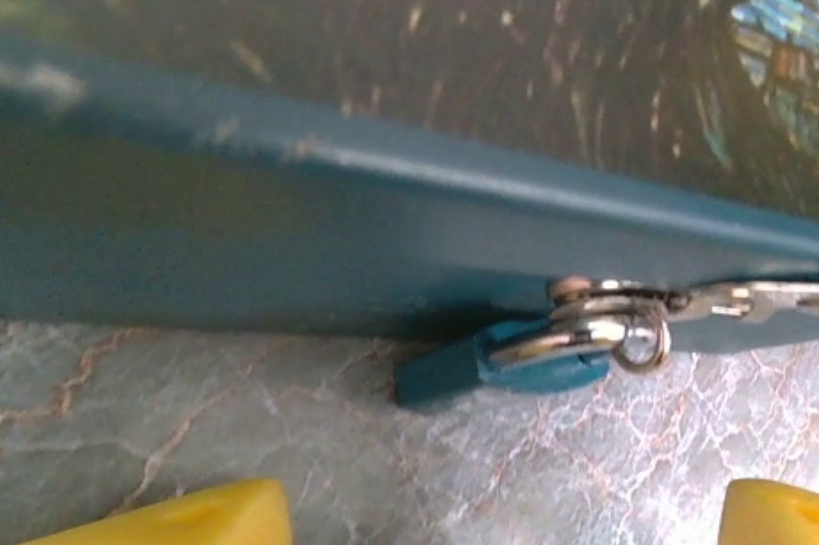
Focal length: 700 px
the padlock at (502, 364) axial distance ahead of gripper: 0.8 centimetres.
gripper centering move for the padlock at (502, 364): Left by 0.0 centimetres and up by 1.8 centimetres.
